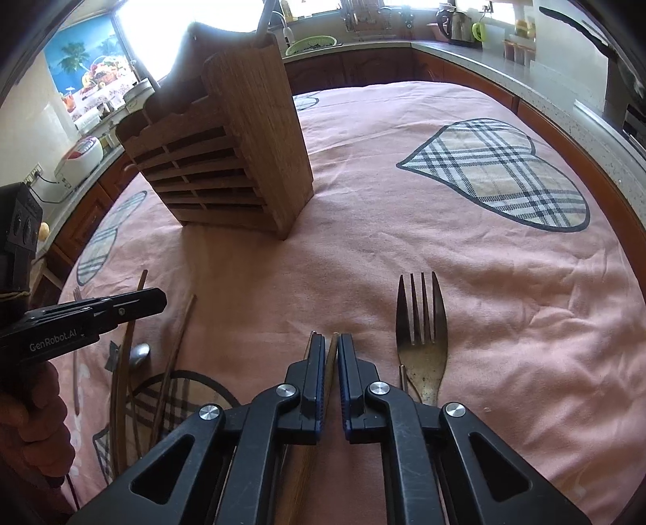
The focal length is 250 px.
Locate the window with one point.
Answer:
(133, 45)

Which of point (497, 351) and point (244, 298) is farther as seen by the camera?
point (244, 298)

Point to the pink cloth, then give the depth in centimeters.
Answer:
(464,307), 12.4 centimeters

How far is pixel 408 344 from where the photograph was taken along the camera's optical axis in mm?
121

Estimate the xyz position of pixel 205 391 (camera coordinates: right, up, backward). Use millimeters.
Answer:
(-76, -71, -129)

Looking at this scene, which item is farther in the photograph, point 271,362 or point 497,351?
point 271,362

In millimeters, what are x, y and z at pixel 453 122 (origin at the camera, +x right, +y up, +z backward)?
(159, 196, -241)

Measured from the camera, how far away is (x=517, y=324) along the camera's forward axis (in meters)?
0.108

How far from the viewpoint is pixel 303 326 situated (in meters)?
0.141

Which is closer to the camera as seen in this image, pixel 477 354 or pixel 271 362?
pixel 477 354

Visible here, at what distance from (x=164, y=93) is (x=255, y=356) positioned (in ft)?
0.609

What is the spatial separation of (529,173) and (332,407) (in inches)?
10.13

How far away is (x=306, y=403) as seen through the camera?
7.1 cm

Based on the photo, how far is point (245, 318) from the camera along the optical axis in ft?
0.500

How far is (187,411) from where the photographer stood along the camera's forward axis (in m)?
0.123

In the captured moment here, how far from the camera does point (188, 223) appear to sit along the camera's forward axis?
232 mm

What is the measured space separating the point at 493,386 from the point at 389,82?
1.395 meters

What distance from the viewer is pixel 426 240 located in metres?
0.155

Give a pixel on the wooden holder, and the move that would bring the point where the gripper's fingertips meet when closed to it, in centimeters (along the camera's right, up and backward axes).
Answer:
(225,149), offset (-6.2, 11.3, 0.3)

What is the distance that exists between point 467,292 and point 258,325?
12.7cm
